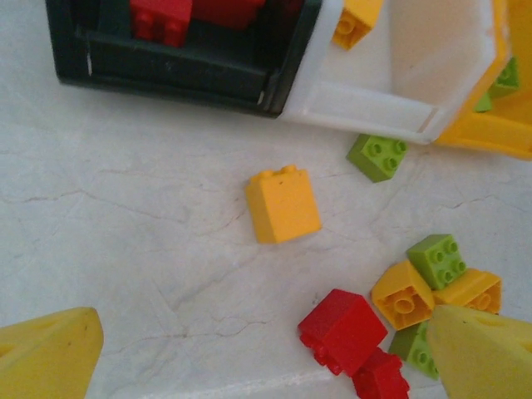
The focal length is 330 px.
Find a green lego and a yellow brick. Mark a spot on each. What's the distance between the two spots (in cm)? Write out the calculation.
Green lego: at (377, 155), depth ≈ 23.0 cm
Yellow brick: at (281, 203), depth ≈ 19.0 cm
Difference across the image ≈ 7.8 cm
Depth difference = 23.0 − 19.0 = 4.0 cm
Distance = √(difference across the image² + depth difference²) = √(7.8² + 4.0²) = 8.8 cm
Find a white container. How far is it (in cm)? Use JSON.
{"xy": [401, 85], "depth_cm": 25.6}
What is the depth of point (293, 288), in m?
0.221
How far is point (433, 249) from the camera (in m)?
0.242
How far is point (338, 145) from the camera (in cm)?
24.6
